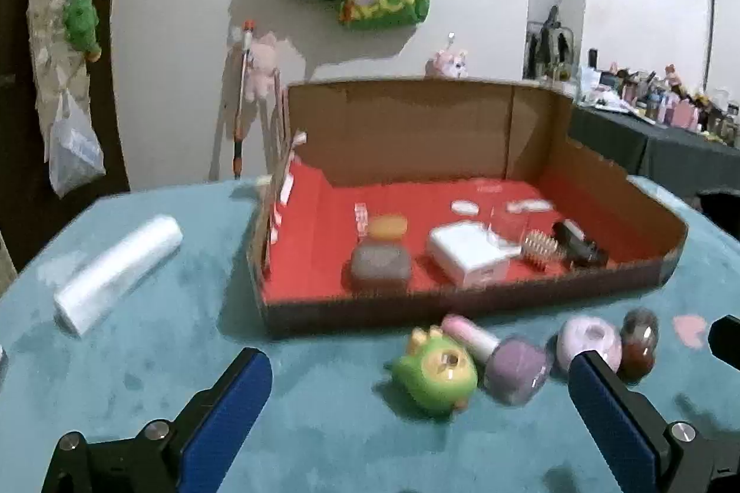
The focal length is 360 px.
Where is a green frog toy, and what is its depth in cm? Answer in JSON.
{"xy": [436, 380], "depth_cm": 17.8}
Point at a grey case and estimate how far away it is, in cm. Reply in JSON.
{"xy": [380, 265], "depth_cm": 27.6}
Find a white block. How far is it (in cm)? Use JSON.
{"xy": [468, 254], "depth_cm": 28.0}
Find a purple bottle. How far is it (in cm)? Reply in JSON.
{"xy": [512, 369], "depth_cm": 19.9}
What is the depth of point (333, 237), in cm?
34.1
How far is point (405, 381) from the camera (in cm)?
18.7
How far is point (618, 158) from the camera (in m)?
1.01
